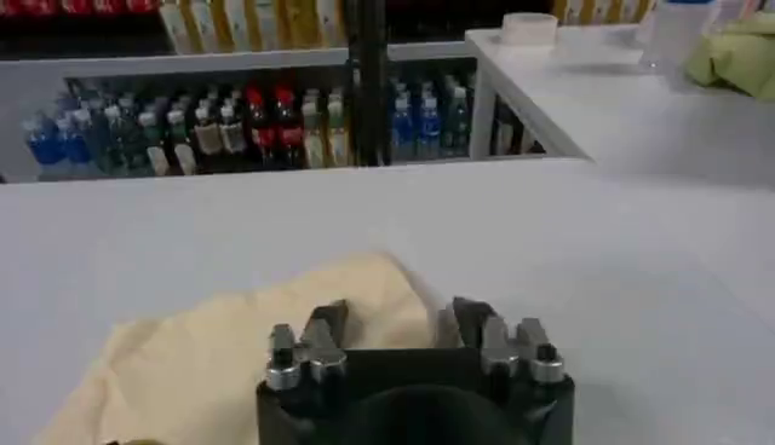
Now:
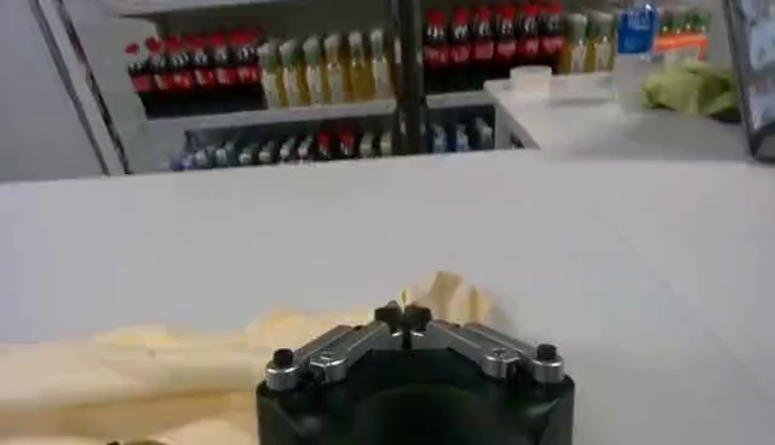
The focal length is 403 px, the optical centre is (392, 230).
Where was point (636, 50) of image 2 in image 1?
[693, 1]
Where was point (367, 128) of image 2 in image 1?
[311, 84]
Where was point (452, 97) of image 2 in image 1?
[420, 47]
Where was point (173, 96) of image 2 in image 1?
[27, 26]
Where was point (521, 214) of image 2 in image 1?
[625, 340]
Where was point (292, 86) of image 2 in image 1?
[205, 21]
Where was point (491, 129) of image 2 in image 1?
[465, 90]
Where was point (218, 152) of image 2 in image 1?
[109, 111]
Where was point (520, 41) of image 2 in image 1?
out of view
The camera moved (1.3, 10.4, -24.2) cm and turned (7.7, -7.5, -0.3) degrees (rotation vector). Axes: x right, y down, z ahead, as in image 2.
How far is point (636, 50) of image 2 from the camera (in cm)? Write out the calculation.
Same point in image 1: (693, 1)
Lens distortion: small
Corrected for the turn = (693, 1) rotated by (-7.7, 7.5, 0.3) degrees = (760, 49)
Disparity in x = 760 - 636 = 124 px
Pixels from centre = 760 - 392 = 368 px
Depth = (focal length · move right - pixels from centre · move ahead) / disparity = (403 · 1.3 - 368 · (-24.2)) / 124 = (523.9 - (-8905.6)) / 124 = 9429.5 / 124 = 76.0 cm
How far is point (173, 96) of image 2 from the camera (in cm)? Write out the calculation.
Same point in image 1: (27, 26)
Lens distortion: small
Corrected for the turn = (27, 26) rotated by (-7.7, 7.5, 0.3) degrees = (129, 104)
Disparity in x = 129 - 173 = -44 px
Pixels from centre = 129 - 392 = -263 px
Depth = (focal length · move right - pixels from centre · move ahead) / disparity = (403 · 1.3 - (-263) · (-24.2)) / (-44) = (523.9 - 6364.6) / (-44) = -5840.7 / (-44) = 132.7 cm
